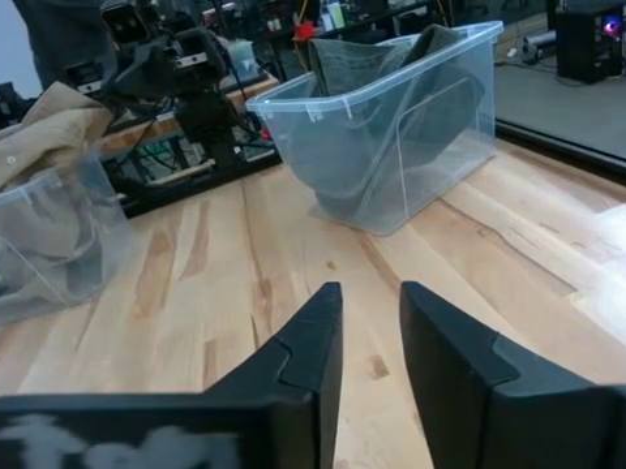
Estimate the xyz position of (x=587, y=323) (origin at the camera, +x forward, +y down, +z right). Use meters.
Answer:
(0.259, 0.057, 0.176)

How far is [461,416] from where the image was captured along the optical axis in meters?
0.07

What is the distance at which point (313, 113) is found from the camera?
37.3cm

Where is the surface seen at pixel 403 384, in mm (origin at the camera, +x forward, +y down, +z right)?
(267, 96, 58)

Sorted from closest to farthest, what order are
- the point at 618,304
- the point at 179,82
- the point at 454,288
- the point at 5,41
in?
the point at 618,304 → the point at 454,288 → the point at 179,82 → the point at 5,41

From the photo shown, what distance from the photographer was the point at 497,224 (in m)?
0.38

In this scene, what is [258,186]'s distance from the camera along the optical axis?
26.64 inches

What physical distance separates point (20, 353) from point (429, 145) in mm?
475

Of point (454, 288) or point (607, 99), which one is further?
point (607, 99)

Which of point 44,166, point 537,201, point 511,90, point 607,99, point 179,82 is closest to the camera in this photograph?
point 537,201

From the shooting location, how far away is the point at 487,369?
0.06 metres

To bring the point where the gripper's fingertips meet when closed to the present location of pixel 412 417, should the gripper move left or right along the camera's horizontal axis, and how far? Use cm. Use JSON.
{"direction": "right", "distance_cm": 4.2}

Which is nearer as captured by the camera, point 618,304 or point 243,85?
point 618,304

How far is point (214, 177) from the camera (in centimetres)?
73.4

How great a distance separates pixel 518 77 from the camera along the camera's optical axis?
3680mm

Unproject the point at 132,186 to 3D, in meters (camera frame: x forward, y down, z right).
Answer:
(0.717, -0.079, -0.298)

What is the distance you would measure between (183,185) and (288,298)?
0.42 meters

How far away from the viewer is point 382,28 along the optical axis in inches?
189.13

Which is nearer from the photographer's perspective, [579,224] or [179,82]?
[579,224]

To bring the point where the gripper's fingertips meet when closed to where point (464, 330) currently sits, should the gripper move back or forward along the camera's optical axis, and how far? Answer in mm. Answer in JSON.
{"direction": "back", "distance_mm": 31}

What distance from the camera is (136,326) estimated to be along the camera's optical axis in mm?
431

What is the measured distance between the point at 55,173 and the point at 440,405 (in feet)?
1.60

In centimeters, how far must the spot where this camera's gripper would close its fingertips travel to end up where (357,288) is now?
26.4

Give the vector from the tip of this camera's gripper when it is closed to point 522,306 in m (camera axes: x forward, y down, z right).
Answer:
(0.181, 0.033, 0.130)

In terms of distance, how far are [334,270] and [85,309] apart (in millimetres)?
299

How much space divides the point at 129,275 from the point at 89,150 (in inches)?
6.15

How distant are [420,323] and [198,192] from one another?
68.9 cm
